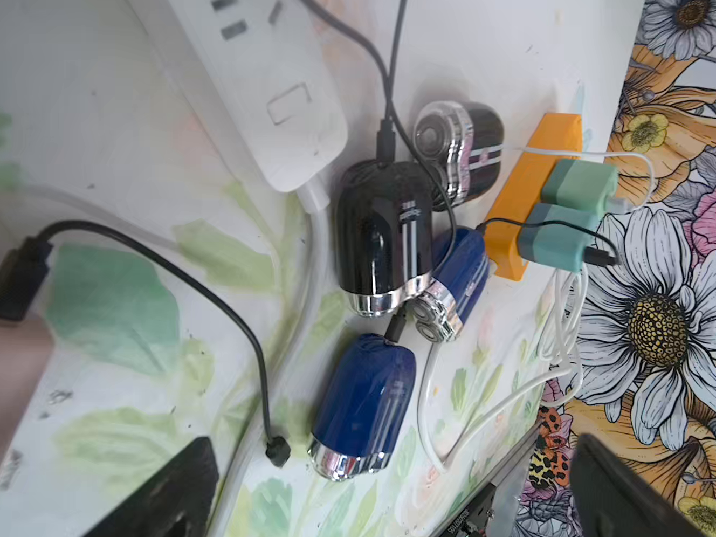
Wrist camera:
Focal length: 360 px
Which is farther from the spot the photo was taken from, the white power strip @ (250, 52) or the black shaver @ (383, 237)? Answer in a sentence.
Looking at the white power strip @ (250, 52) and the black shaver @ (383, 237), the one further back is the black shaver.
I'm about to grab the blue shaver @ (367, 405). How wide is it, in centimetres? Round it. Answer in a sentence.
Width-wise, the blue shaver @ (367, 405) comes in at 5 centimetres.
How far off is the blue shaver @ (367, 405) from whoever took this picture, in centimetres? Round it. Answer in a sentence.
In this image, the depth of the blue shaver @ (367, 405) is roughly 19 centimetres.
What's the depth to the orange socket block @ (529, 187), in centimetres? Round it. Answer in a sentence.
The orange socket block @ (529, 187) is at a depth of 30 centimetres.
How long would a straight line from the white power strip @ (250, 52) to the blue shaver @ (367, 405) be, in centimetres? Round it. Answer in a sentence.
Measured in 3D, the distance from the white power strip @ (250, 52) to the blue shaver @ (367, 405) is 16 centimetres.
